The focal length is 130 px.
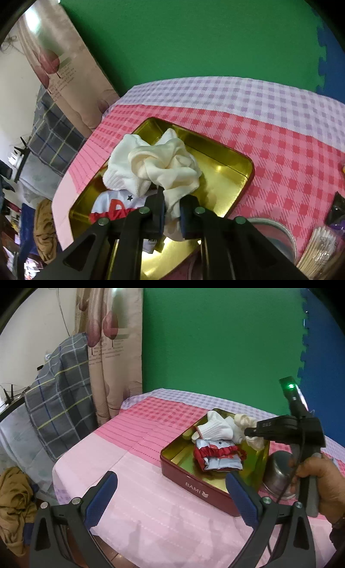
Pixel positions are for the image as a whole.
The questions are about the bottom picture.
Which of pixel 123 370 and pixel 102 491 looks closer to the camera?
pixel 102 491

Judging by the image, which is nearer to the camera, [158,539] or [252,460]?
[158,539]

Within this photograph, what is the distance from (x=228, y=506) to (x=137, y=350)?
0.672 meters

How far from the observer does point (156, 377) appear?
2.164 ft

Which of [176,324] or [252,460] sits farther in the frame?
[176,324]

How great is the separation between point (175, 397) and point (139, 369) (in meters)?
0.247

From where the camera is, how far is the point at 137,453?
0.973 feet

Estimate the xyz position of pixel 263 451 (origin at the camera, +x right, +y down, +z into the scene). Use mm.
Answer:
(202, 39, 240)

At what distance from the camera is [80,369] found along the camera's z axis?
1.900 feet

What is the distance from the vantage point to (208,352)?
1.536ft

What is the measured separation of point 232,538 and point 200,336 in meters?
0.646

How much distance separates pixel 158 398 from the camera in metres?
0.549

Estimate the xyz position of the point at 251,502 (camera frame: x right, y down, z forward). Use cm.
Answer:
(5.0, 4.2, 6.3)

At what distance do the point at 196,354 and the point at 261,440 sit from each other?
458 millimetres

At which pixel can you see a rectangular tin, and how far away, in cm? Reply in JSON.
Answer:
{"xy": [194, 482], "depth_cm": 19.2}

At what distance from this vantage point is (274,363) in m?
0.347

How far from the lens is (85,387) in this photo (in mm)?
647

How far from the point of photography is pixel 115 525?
0.536 feet
